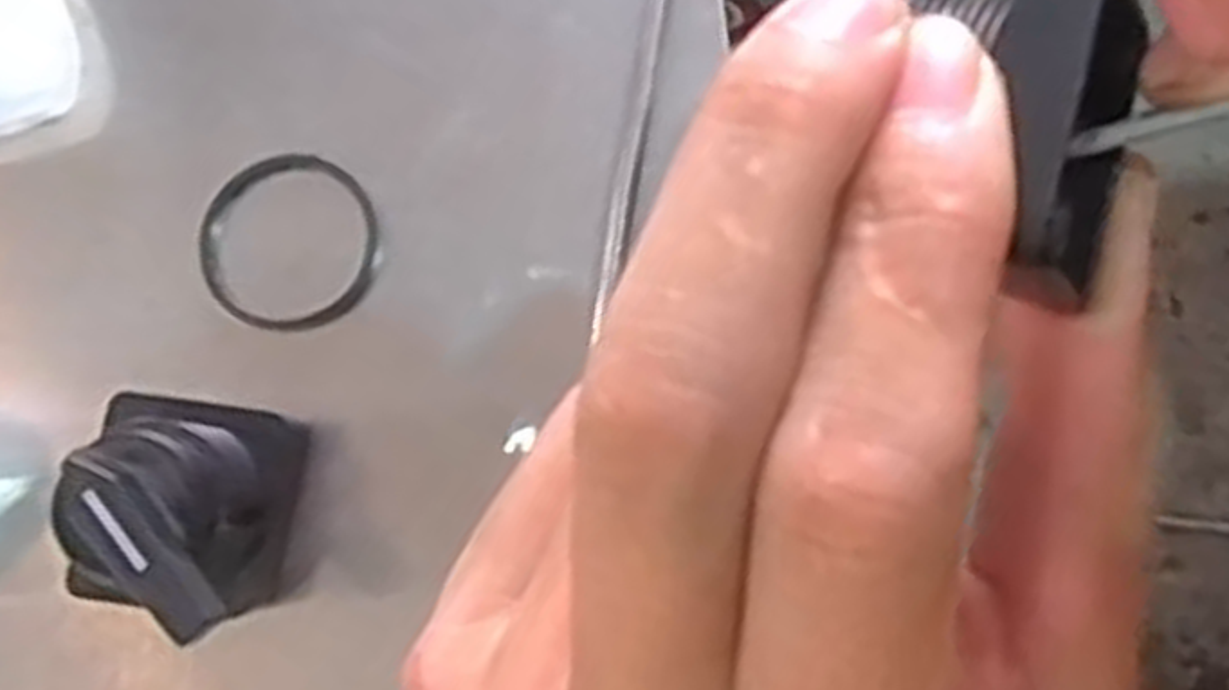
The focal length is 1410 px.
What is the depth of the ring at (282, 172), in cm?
27.4
